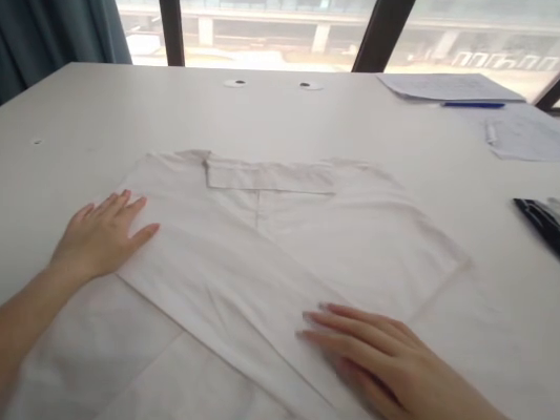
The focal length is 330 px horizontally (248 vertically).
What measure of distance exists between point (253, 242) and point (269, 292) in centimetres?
8.1

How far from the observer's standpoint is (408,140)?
2.194 ft

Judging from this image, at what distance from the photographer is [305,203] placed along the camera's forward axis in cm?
47.7

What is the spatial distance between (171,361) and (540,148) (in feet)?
2.54

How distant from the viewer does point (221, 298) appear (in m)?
0.35

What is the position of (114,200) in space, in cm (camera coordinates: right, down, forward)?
(-22.3, -1.6, 41.4)

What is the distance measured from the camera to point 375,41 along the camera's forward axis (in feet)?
3.99

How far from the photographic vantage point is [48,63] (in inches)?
39.19

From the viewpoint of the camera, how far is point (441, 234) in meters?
0.47

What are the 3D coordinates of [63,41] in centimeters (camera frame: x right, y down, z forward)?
(-73.1, -76.0, 93.5)

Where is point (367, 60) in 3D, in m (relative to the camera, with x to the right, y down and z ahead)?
(0.338, -0.786, 1.276)

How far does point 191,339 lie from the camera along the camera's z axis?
1.041 feet

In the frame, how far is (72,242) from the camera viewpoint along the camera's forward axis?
13.14 inches

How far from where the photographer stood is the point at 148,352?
0.30 metres

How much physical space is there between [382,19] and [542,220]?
111.3 cm
